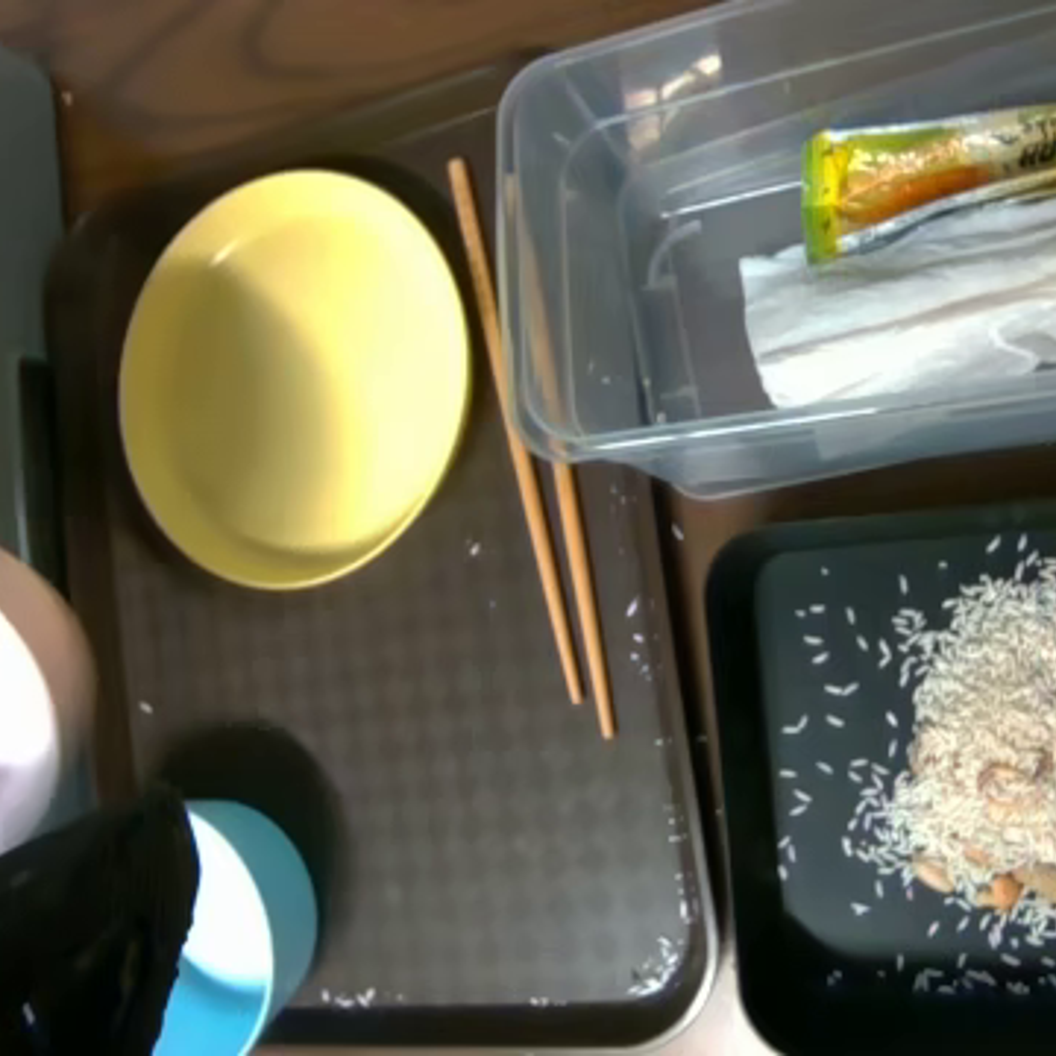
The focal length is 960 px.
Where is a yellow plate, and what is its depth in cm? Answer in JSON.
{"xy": [297, 350], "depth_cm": 44.0}
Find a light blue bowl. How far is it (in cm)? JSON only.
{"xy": [244, 957], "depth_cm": 43.5}
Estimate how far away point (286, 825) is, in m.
0.434
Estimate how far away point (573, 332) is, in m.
0.318
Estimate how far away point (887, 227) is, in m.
0.334
